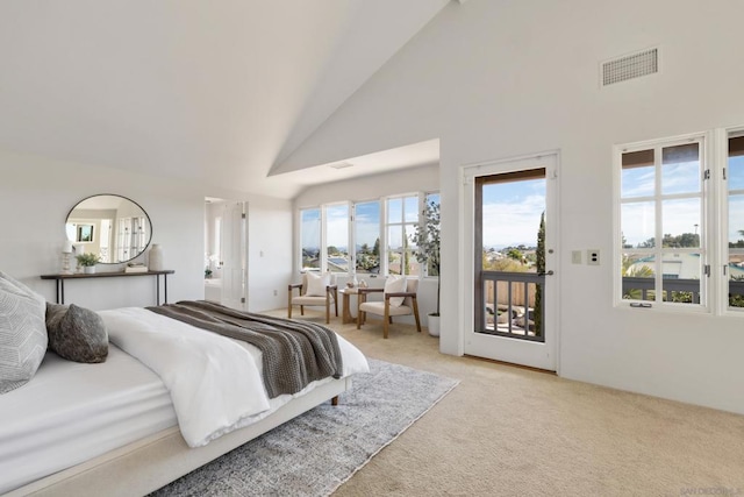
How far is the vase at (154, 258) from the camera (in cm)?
475.0
